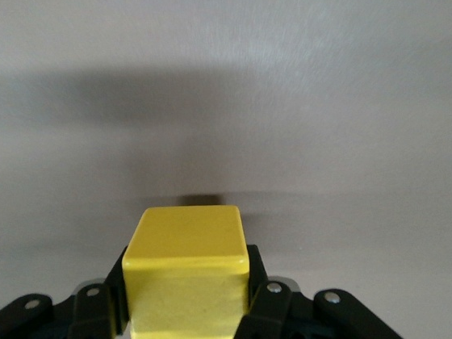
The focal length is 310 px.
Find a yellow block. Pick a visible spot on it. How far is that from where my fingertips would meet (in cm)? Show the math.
Where the fingertips would meet: at (191, 260), depth ≈ 16.4 cm
Yellow block: at (186, 261), depth ≈ 11.8 cm
Forward = object depth - fingertip depth = 11.8 - 16.4 = -4.6 cm
Right of the fingertips ≈ 0.1 cm
Down from the fingertips ≈ -1.6 cm
Distance = √(forward² + right² + down²) = √((-4.6)² + 0.1² + (-1.6)²) = 4.9 cm
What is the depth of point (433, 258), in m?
0.194
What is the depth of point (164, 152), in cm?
17.7
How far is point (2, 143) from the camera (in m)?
0.174
